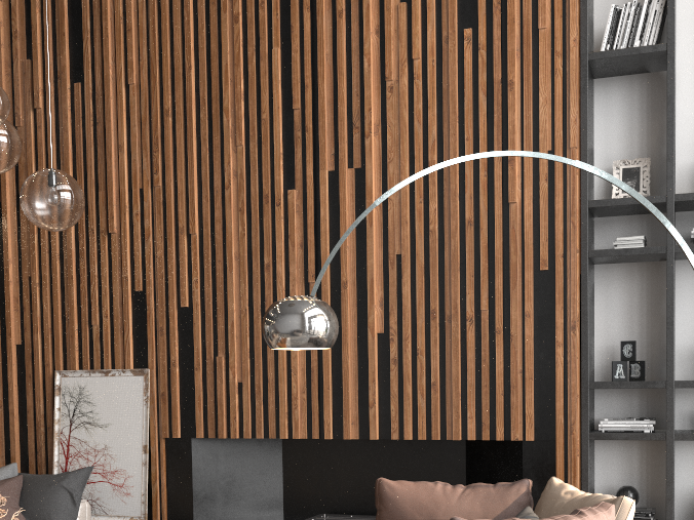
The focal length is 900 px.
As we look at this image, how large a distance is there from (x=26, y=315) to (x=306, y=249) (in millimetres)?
2098

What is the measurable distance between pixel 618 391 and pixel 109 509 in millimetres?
3327

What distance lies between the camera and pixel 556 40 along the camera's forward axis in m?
5.16

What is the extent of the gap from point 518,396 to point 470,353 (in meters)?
0.37

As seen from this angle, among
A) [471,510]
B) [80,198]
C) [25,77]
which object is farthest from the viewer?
[25,77]

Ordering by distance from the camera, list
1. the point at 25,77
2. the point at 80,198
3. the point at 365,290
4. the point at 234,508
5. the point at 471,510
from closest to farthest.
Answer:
the point at 80,198 < the point at 471,510 < the point at 365,290 < the point at 234,508 < the point at 25,77

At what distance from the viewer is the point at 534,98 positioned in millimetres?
5191

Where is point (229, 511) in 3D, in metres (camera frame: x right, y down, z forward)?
(-0.78, 1.64, 5.77)

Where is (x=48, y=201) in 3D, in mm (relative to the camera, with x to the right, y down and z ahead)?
(-1129, -210, 3576)

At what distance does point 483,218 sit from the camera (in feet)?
17.0

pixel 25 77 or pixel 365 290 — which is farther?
pixel 25 77

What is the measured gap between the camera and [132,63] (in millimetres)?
6136

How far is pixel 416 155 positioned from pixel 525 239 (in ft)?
2.68

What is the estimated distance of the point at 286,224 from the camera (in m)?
5.65

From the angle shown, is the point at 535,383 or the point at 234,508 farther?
the point at 234,508

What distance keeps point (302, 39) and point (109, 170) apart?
1512 millimetres

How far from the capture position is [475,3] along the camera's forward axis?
17.7 ft

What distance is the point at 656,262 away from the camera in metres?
5.29

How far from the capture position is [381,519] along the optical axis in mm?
4092

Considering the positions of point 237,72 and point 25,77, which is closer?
point 237,72

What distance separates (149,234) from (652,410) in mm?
3339

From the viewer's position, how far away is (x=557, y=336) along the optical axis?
4.95 metres

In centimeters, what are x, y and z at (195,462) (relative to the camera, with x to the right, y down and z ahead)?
(-98, 130, 573)
